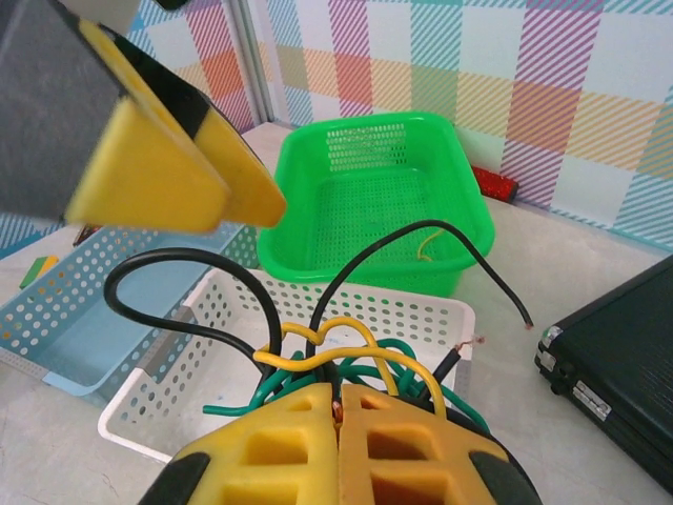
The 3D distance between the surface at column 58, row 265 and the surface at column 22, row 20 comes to 52.3 centimetres.
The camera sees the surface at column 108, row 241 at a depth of 58.9 centimetres.
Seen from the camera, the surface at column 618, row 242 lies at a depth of 54.3 centimetres.
